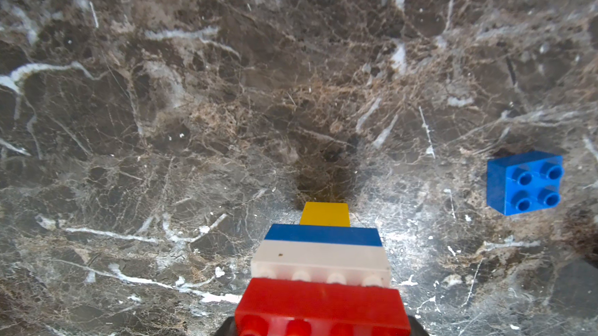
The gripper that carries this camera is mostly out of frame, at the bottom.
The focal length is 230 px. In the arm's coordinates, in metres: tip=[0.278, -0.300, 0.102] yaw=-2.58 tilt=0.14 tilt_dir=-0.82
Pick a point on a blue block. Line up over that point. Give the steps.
Blue block: pixel (525, 177)
Spot straight below the gripper: (319, 331)
Gap right in the picture ~ 0.124 m
Gap up in the picture ~ 0.046 m
Picture right, in the arm's axes = (cos(yaw), sin(yaw)) = (cos(-2.58), sin(-2.58)) = (-0.846, -0.533)
Picture up, in the arm's axes = (-sin(yaw), cos(yaw)) = (0.533, -0.846)
Move = gap right * picture right + gap up * picture up = 0.124 * (-0.846, -0.533) + 0.046 * (0.533, -0.846) = (-0.080, -0.105) m
Target = tip + move = (0.278, -0.300) + (-0.080, -0.105) = (0.198, -0.405) m
Distance to move = sqrt((-0.080)**2 + (-0.105)**2) = 0.132 m
Lined up before the move (within 0.02 m)? 0.132 >= 0.02, so no
